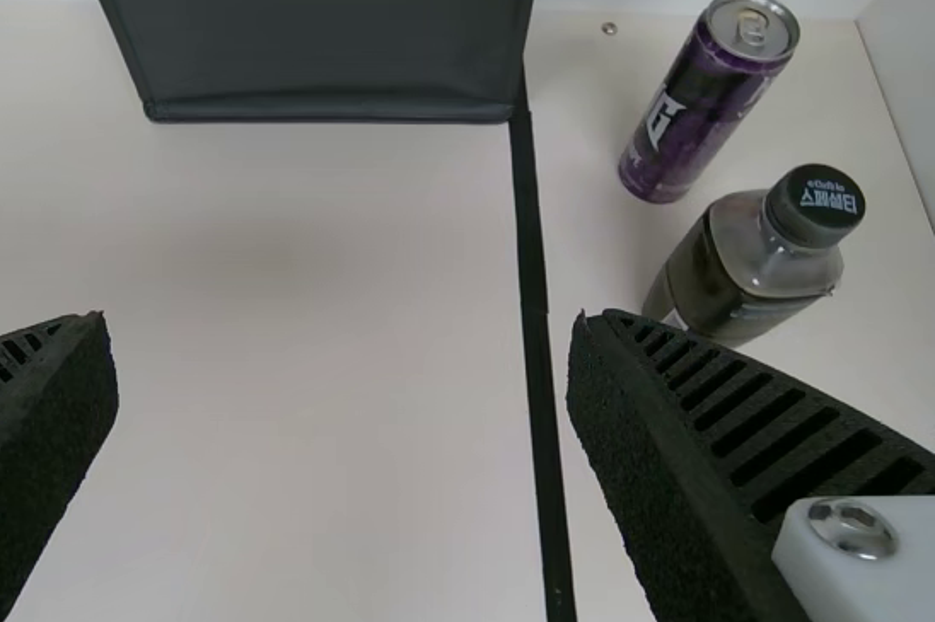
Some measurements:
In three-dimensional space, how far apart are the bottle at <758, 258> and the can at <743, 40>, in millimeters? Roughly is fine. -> 134 millimeters
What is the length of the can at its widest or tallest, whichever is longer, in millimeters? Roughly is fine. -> 154 millimeters
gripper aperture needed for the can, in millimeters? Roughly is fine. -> 55 millimeters
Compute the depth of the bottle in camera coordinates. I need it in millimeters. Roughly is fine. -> 343 millimeters
